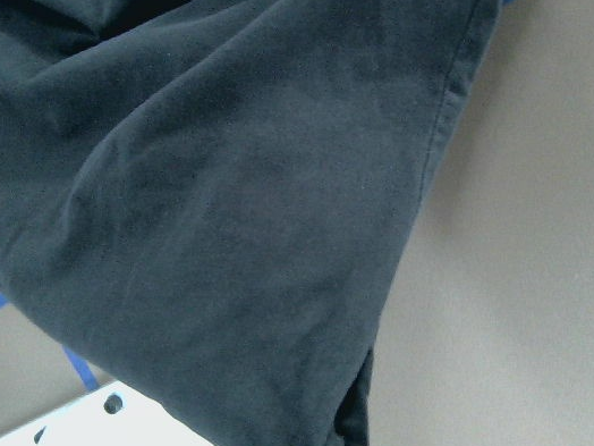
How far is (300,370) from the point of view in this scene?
6.83 inches

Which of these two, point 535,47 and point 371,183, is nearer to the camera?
point 371,183

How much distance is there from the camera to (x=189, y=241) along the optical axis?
0.20 meters

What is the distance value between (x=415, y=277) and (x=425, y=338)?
0.03 m

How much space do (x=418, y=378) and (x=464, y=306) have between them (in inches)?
1.72

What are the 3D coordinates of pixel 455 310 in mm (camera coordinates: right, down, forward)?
(76, 42, 257)

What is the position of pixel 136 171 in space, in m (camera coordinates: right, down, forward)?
(-0.065, -0.021, 0.208)

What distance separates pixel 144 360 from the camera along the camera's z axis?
19.5 centimetres

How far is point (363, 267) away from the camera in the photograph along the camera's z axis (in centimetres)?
19.1

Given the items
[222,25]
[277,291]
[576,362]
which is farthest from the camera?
[576,362]

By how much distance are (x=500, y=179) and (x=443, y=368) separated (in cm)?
9.5

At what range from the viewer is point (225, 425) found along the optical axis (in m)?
0.17

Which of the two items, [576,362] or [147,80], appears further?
[576,362]

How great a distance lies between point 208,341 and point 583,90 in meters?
0.19

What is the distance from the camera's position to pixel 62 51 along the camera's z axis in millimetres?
247

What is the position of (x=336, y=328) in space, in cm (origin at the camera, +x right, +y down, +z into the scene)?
(1.3, 3.6, 18.0)

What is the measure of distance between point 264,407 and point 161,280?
0.06 metres

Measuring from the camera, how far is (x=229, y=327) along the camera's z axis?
0.19 m

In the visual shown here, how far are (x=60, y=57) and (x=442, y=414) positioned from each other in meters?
0.26

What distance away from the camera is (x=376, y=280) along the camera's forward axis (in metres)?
0.19

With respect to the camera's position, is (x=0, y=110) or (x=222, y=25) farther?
(x=0, y=110)

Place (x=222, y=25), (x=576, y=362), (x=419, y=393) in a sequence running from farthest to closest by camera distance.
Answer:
(x=419, y=393)
(x=576, y=362)
(x=222, y=25)

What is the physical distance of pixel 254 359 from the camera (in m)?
0.18
